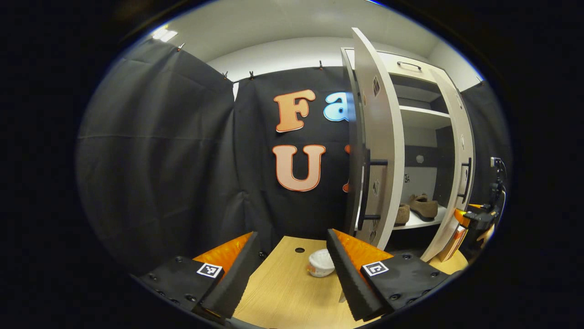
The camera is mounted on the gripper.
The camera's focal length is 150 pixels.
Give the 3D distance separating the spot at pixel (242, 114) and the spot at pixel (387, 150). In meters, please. approx. 1.055 m
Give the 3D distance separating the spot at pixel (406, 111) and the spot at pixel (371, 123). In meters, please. approx. 0.277 m
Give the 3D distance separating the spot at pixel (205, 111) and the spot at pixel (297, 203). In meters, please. approx. 0.889 m
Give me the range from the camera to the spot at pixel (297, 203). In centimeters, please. approx. 90.0 cm
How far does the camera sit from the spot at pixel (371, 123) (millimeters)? approx. 296 mm
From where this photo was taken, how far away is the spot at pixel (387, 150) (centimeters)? approx. 18.5 cm
